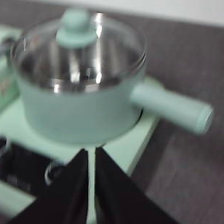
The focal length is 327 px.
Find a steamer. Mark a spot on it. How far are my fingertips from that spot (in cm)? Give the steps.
Where the fingertips would meet: pixel (92, 159), depth ≈ 12.3 cm
Steamer: pixel (81, 104), depth ≈ 33.5 cm
Forward = object depth - fingertip depth = 33.5 - 12.3 = 21.2 cm
Right of the fingertips ≈ -1.0 cm
Down from the fingertips ≈ -0.5 cm
Distance = sqrt(forward^2 + right^2 + down^2) = sqrt(21.2^2 + (-1.0)^2 + (-0.5)^2) = 21.2 cm
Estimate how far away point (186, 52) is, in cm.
63.0
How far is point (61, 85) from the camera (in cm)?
32.6
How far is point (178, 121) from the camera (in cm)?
33.0
